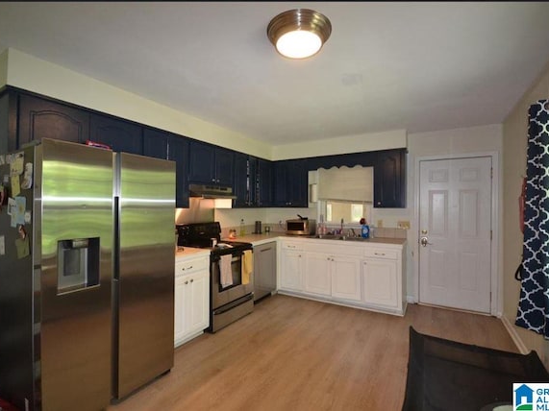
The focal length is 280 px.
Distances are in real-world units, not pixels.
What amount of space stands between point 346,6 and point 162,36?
1063mm

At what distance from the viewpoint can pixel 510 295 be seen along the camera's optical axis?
3006 mm

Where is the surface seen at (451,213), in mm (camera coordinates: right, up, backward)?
(2367, -111, -3677)

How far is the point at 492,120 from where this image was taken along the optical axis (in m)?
3.26

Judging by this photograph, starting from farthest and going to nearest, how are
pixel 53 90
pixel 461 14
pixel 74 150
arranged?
pixel 53 90 → pixel 74 150 → pixel 461 14

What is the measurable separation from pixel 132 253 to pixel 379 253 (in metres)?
2.82

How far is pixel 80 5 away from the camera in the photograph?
1.41m

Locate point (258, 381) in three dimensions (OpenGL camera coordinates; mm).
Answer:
(-128, -1398, -2196)

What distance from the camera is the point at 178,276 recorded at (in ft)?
8.62

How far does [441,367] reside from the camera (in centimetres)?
149

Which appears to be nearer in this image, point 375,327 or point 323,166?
point 375,327

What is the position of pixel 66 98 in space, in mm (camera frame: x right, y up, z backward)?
(-1559, 804, -2102)

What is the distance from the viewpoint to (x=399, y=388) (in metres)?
2.09

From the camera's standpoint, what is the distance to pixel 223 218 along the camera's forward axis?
164 inches

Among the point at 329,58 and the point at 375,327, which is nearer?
the point at 329,58

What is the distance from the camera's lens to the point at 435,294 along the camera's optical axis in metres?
3.77

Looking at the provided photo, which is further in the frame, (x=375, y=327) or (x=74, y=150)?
(x=375, y=327)

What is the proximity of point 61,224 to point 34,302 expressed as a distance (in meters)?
0.45

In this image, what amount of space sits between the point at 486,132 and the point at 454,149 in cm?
39

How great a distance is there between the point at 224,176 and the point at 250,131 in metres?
0.72

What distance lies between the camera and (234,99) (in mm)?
2638

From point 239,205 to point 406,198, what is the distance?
2345 millimetres

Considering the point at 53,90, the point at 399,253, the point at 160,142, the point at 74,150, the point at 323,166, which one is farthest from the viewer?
the point at 323,166
